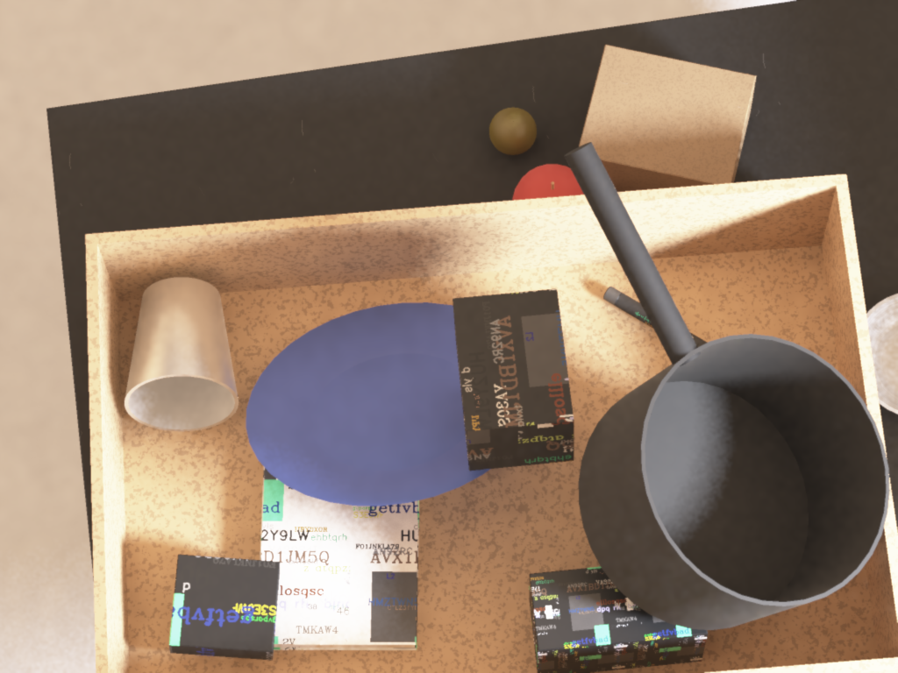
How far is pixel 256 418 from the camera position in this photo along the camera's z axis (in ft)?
6.926

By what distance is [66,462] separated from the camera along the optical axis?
3.109 metres

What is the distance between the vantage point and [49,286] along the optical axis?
3.192m

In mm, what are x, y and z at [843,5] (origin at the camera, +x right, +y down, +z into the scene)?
(338, -284, 2288)

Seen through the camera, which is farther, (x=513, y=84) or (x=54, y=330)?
(x=54, y=330)

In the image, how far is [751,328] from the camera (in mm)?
2176

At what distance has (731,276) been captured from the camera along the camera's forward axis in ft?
7.197

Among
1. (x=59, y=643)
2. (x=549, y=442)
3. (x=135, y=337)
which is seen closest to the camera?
(x=549, y=442)

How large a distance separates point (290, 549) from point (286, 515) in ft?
0.091

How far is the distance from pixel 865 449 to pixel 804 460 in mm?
81

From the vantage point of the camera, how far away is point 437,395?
211.8cm

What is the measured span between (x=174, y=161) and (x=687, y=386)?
50.3cm

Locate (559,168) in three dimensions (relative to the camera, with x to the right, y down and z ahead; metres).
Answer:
(0.090, -0.137, 2.178)

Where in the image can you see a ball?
(512,131)

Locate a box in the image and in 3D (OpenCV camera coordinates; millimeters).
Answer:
(666,121), at (178, -176, 2175)

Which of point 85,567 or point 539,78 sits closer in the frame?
point 539,78

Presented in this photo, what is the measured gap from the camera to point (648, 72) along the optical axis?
2.192 m

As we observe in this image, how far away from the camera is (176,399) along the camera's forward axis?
2.162 m

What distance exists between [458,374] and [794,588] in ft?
1.076
